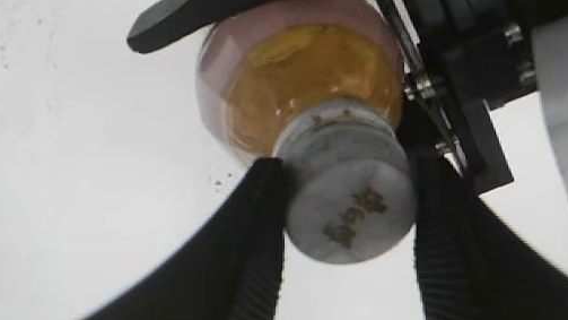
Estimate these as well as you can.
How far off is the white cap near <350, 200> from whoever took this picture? roughly 11.5 centimetres
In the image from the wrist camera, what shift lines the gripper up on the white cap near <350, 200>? left 0.1 centimetres / up 0.4 centimetres
